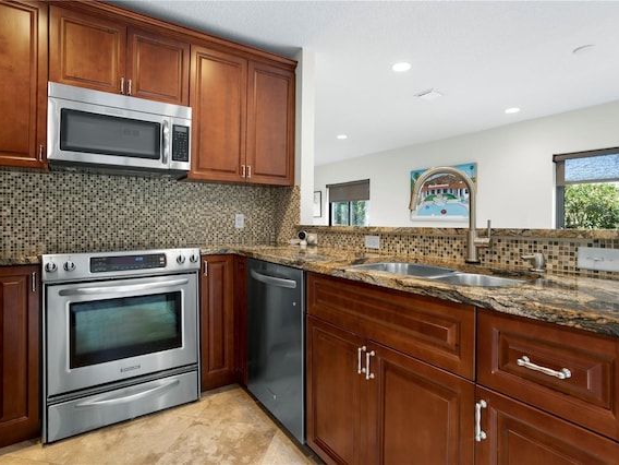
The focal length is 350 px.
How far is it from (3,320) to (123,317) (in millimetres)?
501

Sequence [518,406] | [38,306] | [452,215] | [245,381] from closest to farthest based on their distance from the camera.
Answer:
[518,406] → [38,306] → [245,381] → [452,215]

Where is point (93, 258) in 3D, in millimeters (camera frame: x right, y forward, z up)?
(-1116, 1793, -132)

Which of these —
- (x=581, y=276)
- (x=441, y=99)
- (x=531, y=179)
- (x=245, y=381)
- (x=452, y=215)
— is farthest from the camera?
(x=452, y=215)

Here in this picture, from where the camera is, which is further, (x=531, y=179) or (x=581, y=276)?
(x=531, y=179)

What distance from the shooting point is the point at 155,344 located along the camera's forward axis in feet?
6.57

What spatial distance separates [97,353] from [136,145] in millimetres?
1185

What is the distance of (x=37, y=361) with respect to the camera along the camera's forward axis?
1720 mm

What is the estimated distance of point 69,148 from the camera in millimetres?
1898

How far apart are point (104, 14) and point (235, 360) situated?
2258 mm

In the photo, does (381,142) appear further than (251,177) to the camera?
Yes

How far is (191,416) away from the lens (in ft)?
6.55

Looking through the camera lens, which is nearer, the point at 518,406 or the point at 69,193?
the point at 518,406

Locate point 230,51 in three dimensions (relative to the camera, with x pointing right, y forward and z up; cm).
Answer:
(-56, 249, 129)

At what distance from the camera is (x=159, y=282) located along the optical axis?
198 cm

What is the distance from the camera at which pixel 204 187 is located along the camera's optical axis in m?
2.75

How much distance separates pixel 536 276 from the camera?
1.31m

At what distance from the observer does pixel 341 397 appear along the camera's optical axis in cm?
140

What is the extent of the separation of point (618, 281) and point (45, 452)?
2.54m

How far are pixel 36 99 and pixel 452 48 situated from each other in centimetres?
273

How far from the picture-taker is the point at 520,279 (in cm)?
131

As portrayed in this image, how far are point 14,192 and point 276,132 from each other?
172cm

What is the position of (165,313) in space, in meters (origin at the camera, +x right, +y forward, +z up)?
(-0.84, 2.03, -0.47)
